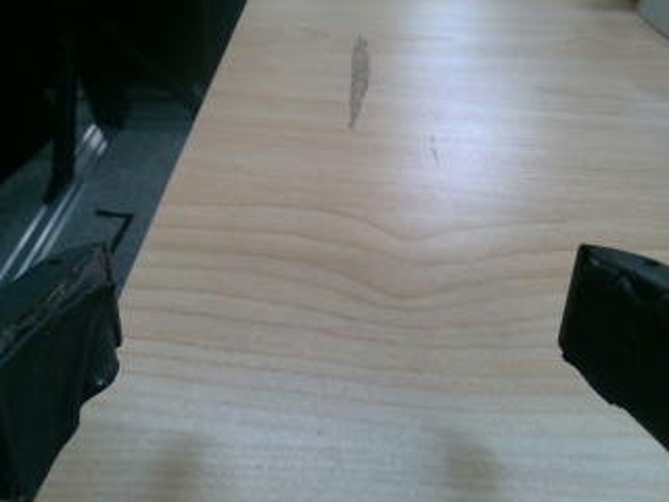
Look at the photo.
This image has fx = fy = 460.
please estimate depth for the spot at 241,189
In mm, please.
Answer: 174
Does the spot at 448,61 lie farther from the camera than the spot at 532,350? (yes/no)
Answer: yes
Camera distance of the spot at 486,189, in mm?
Answer: 184
What's the camera's distance to the spot at 191,448, in mm?
Answer: 109
The spot at 377,333 is how far from the camera, in mm?
Answer: 136
How far into the scene is the spot at 387,440, counting from the camera, in mm?
Answer: 115
